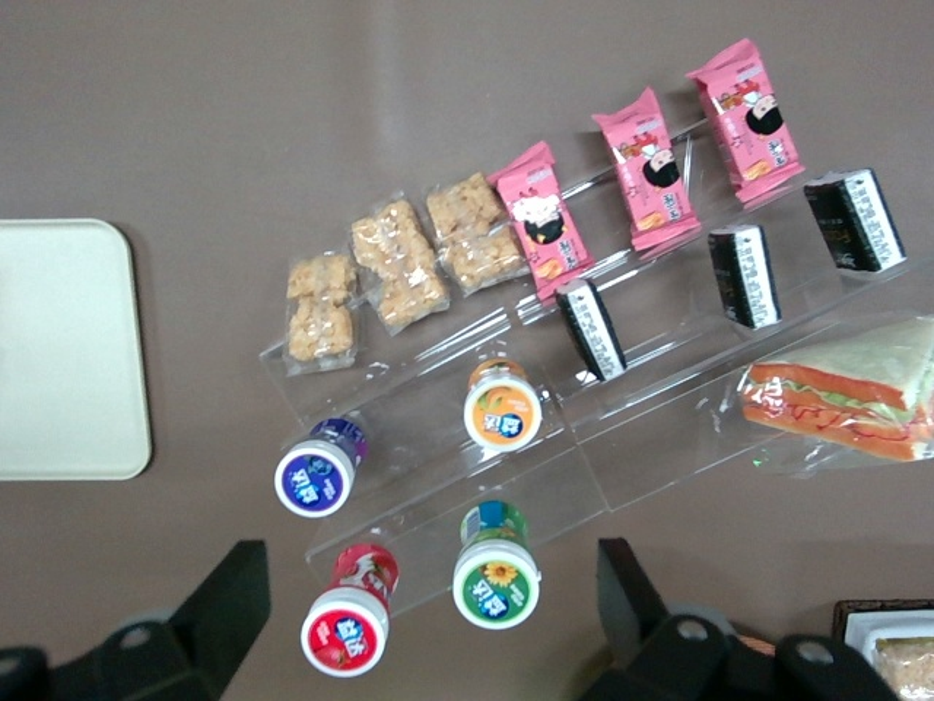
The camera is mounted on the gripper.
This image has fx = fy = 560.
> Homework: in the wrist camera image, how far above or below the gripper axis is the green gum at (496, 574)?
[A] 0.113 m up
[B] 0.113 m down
B
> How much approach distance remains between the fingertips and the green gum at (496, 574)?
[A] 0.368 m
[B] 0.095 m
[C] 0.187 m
C
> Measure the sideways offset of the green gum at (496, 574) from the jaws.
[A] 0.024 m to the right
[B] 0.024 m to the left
A
